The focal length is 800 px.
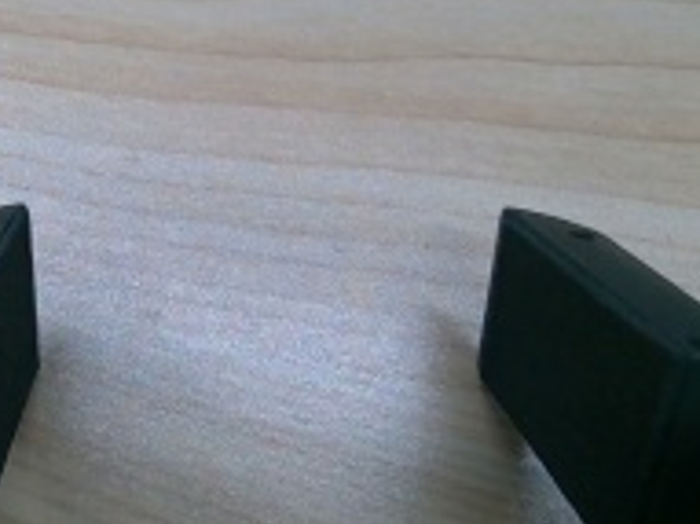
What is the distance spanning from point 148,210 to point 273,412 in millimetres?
35

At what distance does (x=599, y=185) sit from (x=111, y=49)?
81 millimetres

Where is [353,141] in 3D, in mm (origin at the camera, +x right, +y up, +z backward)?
(0, 19, -128)

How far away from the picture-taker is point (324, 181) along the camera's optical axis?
124 mm

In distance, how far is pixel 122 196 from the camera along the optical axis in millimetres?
116

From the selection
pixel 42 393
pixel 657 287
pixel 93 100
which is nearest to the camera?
pixel 657 287

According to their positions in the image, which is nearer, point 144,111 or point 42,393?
point 42,393

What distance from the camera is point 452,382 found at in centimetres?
11.3

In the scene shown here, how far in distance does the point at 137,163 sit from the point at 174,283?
0.85 inches

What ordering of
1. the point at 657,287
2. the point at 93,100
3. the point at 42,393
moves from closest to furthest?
the point at 657,287
the point at 42,393
the point at 93,100

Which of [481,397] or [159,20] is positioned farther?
[159,20]

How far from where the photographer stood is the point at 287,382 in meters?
0.11

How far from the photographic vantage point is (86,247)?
0.366 ft

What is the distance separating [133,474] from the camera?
9.8 centimetres

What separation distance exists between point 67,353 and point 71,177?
29 millimetres

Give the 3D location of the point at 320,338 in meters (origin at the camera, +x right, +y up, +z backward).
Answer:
(-0.004, -0.011, -0.112)

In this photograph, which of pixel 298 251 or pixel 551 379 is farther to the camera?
pixel 298 251

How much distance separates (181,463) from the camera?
0.10m

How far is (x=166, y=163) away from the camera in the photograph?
0.395 ft

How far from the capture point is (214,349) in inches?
4.25

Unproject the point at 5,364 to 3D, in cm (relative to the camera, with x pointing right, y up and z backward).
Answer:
(-3.5, -1.1, -7.7)

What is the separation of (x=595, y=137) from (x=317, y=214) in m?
0.05

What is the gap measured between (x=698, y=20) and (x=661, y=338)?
4.02 inches
